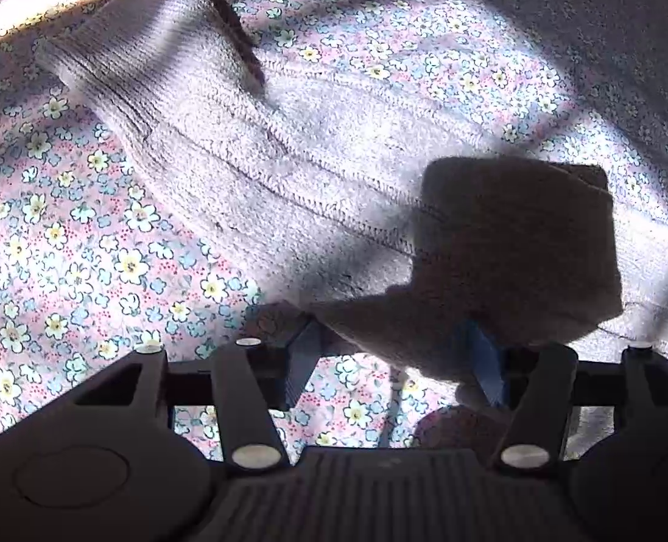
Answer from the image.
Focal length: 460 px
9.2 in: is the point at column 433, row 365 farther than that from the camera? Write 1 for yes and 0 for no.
0

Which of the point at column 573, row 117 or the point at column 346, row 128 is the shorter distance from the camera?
the point at column 346, row 128

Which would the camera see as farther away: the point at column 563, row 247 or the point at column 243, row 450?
the point at column 563, row 247

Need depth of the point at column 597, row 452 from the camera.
roughly 2.2 in

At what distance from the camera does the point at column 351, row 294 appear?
roughly 7.0 in

